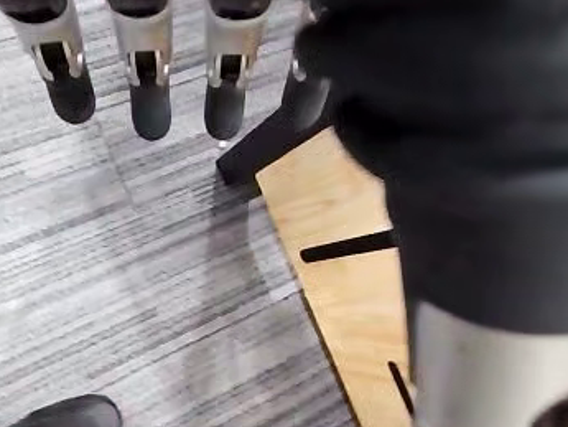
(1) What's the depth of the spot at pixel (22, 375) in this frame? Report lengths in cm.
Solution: 47.6
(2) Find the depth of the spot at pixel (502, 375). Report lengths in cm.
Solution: 8.1
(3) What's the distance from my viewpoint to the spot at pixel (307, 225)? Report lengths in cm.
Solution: 57.6
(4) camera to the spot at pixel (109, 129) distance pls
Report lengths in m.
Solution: 0.578
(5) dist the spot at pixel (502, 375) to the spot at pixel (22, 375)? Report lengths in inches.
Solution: 20.5
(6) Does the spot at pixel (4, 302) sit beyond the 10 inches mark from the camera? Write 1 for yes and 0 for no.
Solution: 1
